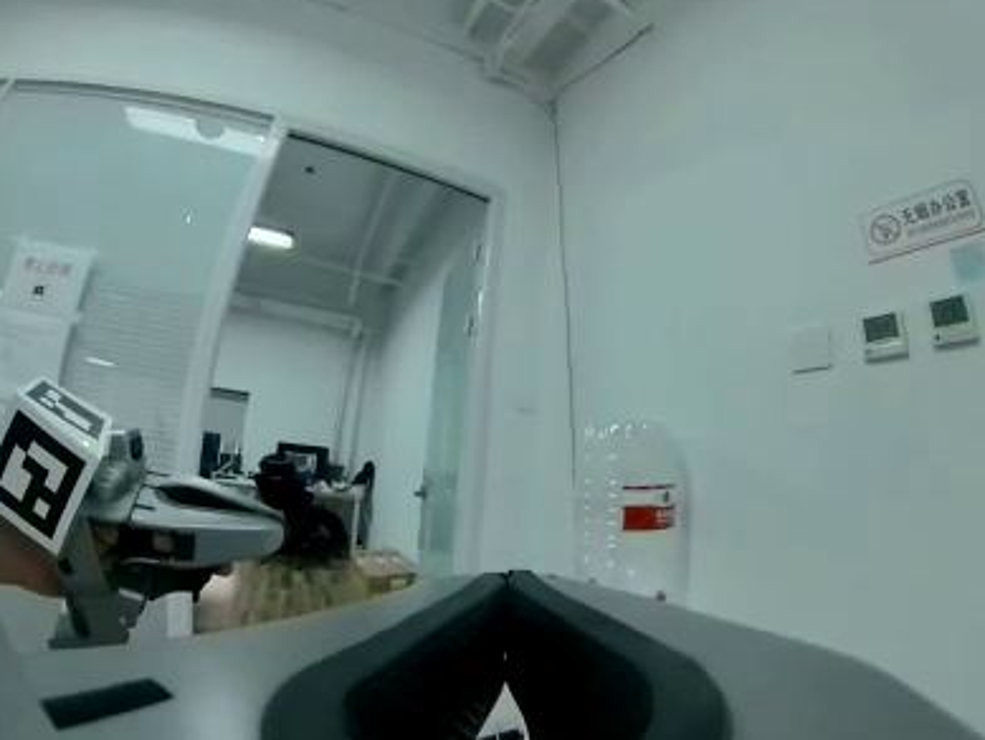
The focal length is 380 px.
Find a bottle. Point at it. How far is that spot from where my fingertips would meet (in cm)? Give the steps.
Where the fingertips would meet: at (484, 574), depth ≈ 10.7 cm
Bottle: at (631, 467), depth ≈ 83.5 cm
Forward = object depth - fingertip depth = 83.5 - 10.7 = 72.8 cm
Right of the fingertips ≈ 28.5 cm
Down from the fingertips ≈ 11.4 cm
Total distance = sqrt(forward^2 + right^2 + down^2) = sqrt(72.8^2 + 28.5^2 + 11.4^2) = 79.0 cm
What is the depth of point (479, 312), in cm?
149.5
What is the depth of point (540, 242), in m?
1.67
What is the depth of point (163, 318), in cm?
96.2
